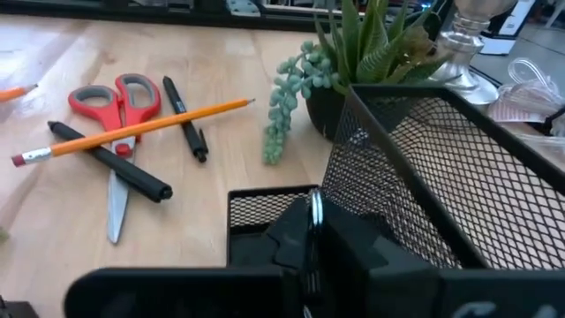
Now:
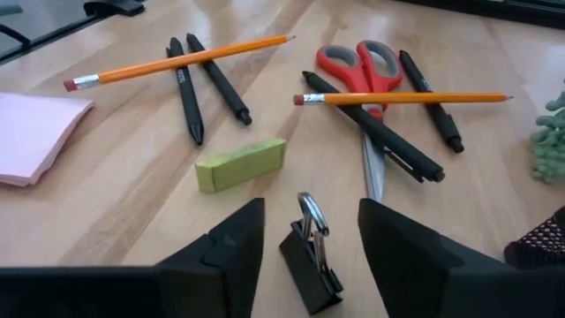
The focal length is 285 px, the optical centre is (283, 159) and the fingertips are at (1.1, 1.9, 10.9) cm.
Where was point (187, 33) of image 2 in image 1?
out of view
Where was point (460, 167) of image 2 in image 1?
[205, 173]
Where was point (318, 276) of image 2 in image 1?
out of view
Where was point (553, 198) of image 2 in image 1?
[276, 175]
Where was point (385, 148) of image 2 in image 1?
[127, 180]
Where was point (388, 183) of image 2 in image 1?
[133, 211]
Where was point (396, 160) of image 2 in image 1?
[137, 188]
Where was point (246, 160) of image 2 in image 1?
out of view
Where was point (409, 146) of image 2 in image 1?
[143, 173]
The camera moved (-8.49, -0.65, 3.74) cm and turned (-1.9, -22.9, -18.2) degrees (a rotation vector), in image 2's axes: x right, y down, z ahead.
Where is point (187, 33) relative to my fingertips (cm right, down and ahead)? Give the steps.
In image 1: out of view, so can't triangulate
Depth ~ 27.0 cm
Right of the camera ~ -9.2 cm
Down from the camera ~ -12.1 cm
From the fingertips = (right, down, depth) - fingertips = (-9.2, -12.1, 27.0) - (1.1, 1.9, 10.9) = (-10.3, -14.0, 16.1) cm
Would closing now pinch that exact spot? no
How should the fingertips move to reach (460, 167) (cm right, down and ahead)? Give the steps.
In image 1: (205, 173)
Lens distortion: small
Without the rotation = (205, 173) rotated by (1.9, 22.9, 18.2) degrees = (320, 157)
Shift in x = 320 - 460 = -140 px
Pixels from centre = 320 - 283 = 37 px
Depth = (focal length * move right - pixels from centre * move ahead) / shift = (285 * (-8.49) - 37 * 3.74) / (-140) = (-2419.65 - 138.38) / (-140) = -2558.03 / (-140) = 18.3 cm
Right of the camera = (x - centre x) * depth / focal length = (460 - 283) * 18.3 / 285 = 11.4 cm
Down from the camera = (y - centre y) * depth / focal length = (167 - 159) * 18.3 / 285 = 0.5 cm
From the fingertips = (right, down, depth) - fingertips = (11.4, 0.5, 18.3) - (1.1, 1.9, 10.9) = (10.3, -1.4, 7.4) cm
Would closing now pinch that exact spot? no
